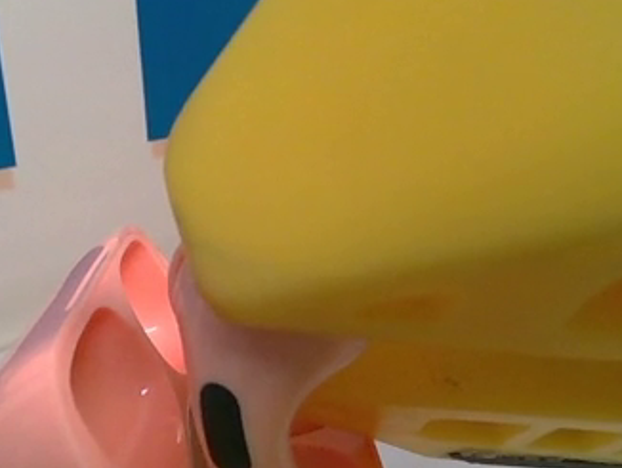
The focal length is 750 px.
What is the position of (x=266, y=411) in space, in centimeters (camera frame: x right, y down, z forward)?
(-0.3, 1.3, 5.4)

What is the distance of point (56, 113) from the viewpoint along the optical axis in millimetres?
594

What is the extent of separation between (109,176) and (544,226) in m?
0.633

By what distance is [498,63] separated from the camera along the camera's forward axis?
0.124 ft

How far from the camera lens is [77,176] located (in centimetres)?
61.7

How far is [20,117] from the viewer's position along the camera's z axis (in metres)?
0.571

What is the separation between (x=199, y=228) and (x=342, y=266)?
1.1cm

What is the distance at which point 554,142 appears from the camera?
0.036 meters

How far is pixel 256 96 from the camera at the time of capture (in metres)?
0.047

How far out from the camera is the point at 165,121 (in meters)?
0.674

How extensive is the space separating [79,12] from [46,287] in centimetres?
21.9

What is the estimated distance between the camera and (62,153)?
60.2cm

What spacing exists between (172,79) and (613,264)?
665 millimetres

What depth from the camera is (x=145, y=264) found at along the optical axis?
0.092 meters

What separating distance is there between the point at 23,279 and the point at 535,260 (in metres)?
0.609

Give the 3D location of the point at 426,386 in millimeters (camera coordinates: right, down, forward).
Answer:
(11, 14, 68)

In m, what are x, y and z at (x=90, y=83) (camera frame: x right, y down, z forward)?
(-0.177, -0.120, 0.611)
